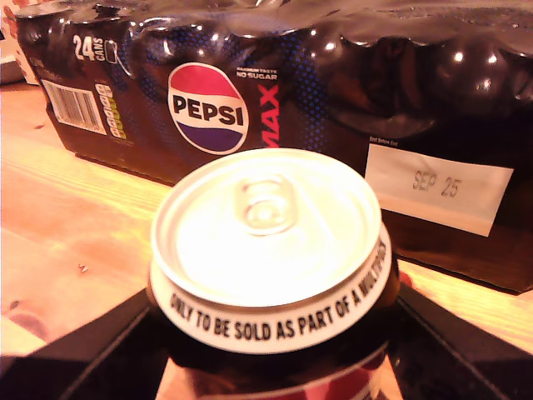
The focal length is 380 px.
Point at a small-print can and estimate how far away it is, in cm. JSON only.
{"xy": [275, 285], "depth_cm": 6.9}
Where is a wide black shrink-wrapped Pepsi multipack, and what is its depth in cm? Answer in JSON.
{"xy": [411, 92], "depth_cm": 15.9}
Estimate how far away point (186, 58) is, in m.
0.212
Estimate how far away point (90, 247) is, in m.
0.250
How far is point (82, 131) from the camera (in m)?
0.304
